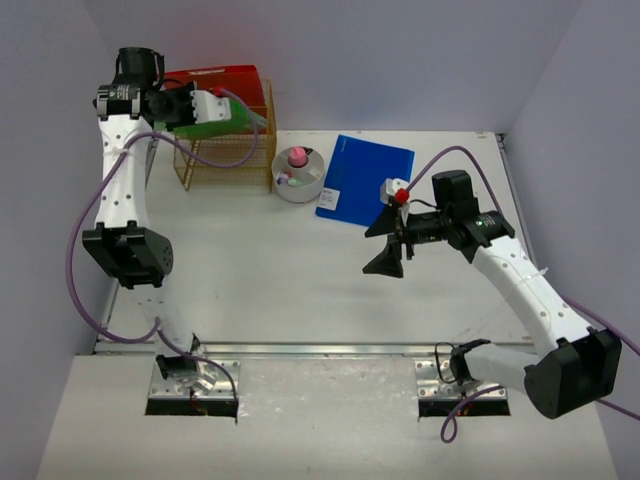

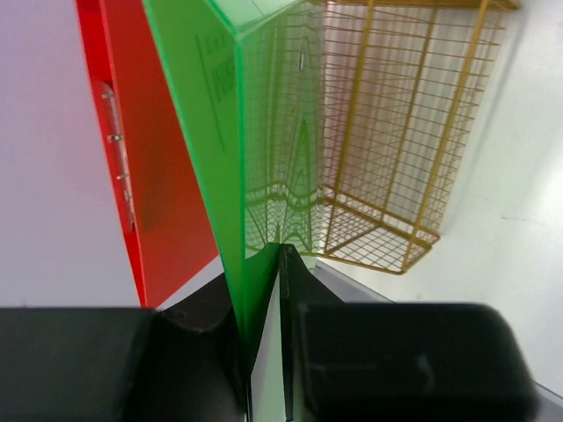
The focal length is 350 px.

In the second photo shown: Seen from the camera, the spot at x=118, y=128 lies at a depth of 20 cm.
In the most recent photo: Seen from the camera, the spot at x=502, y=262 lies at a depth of 39 cm.
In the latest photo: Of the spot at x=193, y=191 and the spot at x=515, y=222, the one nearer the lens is the spot at x=193, y=191.
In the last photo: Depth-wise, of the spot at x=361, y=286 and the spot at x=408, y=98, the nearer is the spot at x=408, y=98.
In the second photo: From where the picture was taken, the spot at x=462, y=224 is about 40 cm away.
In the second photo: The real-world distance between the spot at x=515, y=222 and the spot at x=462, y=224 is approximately 5 cm.
